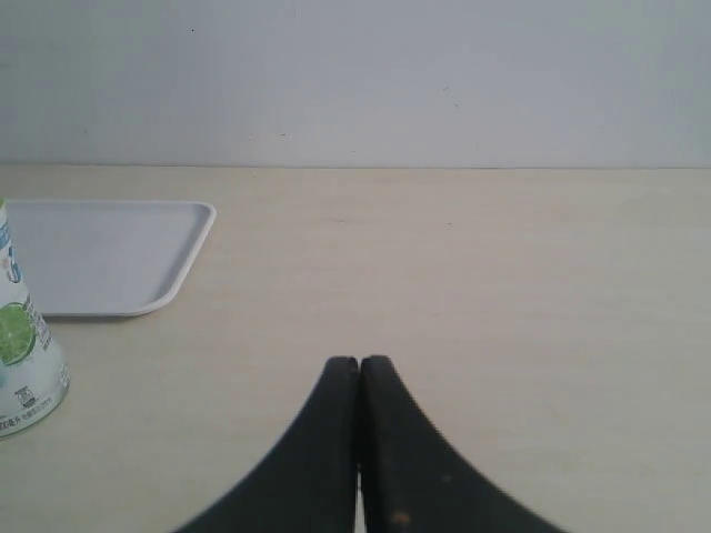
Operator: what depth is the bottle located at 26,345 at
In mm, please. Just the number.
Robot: 331
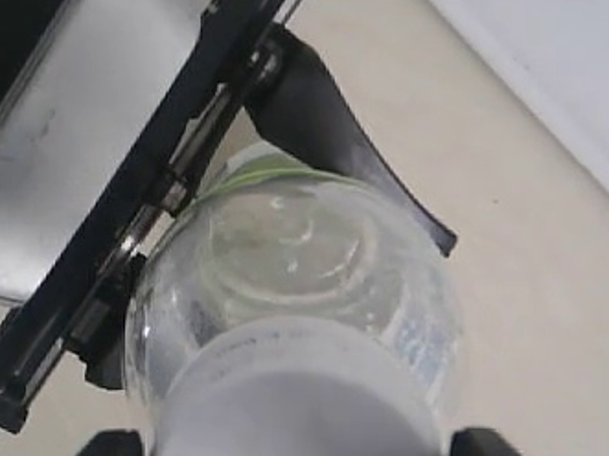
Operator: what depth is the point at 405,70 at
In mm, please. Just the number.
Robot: 340
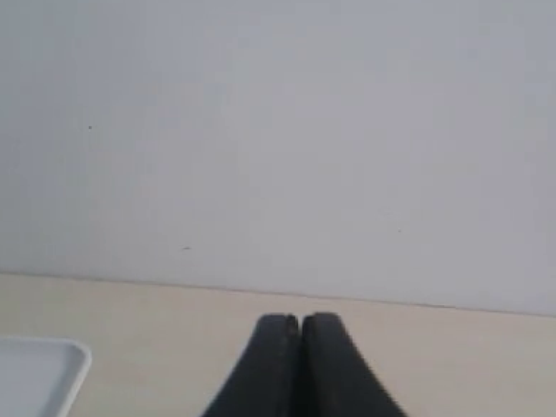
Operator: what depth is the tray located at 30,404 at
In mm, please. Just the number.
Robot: 544
